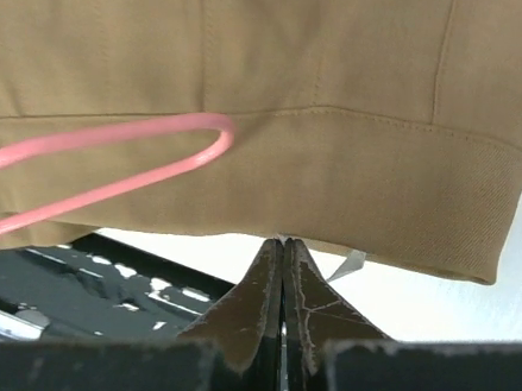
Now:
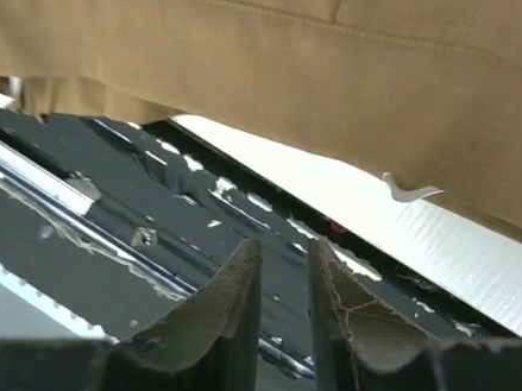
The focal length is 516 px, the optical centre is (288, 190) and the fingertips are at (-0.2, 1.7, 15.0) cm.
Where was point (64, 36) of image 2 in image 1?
out of view
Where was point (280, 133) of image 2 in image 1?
[168, 224]
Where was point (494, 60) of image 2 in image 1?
[345, 112]
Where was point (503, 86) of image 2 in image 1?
[360, 133]
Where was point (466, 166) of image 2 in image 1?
[344, 214]
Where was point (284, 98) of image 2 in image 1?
[170, 190]
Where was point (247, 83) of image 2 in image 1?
[137, 185]
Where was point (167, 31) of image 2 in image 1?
[63, 155]
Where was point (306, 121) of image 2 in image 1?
[191, 207]
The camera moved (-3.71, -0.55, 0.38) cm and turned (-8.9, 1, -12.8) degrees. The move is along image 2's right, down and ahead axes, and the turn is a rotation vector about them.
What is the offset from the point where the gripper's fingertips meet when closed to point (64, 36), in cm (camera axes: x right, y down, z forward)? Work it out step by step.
In image 1: out of view, so can't triangulate
Depth: about 20.3 cm
Right of the camera = (x - centre x) * depth / focal length = (64 - 288) * 20.3 / 516 = -8.8 cm
Down from the camera = (y - centre y) * depth / focal length = (36 - 190) * 20.3 / 516 = -6.1 cm
Offset = (right, down, depth) - fingertips = (-8.8, -6.1, 20.3) - (-0.2, 1.7, 15.0) = (-8.6, -7.8, 5.3) cm
Between the fingers? no
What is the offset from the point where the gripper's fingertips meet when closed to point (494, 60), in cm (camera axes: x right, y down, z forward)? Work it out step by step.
In image 1: (345, 112)
Lens distortion: small
With the camera's turn undone = (345, 112) rotated by (8.9, -1, 12.8) degrees = (363, 43)
Parallax in x = 363 - 494 = -131 px
Pixels from centre = 363 - 288 = 75 px
Depth = (focal length * move right - pixels from centre * move ahead) / parallax = (516 * (-3.71) - 75 * 0.38) / (-131) = (-1914.36 - 28.5) / (-131) = -1942.86 / (-131) = 14.8 cm
Right of the camera = (x - centre x) * depth / focal length = (494 - 288) * 14.8 / 516 = 5.9 cm
Down from the camera = (y - centre y) * depth / focal length = (60 - 190) * 14.8 / 516 = -3.7 cm
Offset = (right, down, depth) - fingertips = (5.9, -3.7, 14.8) - (-0.2, 1.7, 15.0) = (6.1, -5.4, -0.2) cm
Between the fingers? no
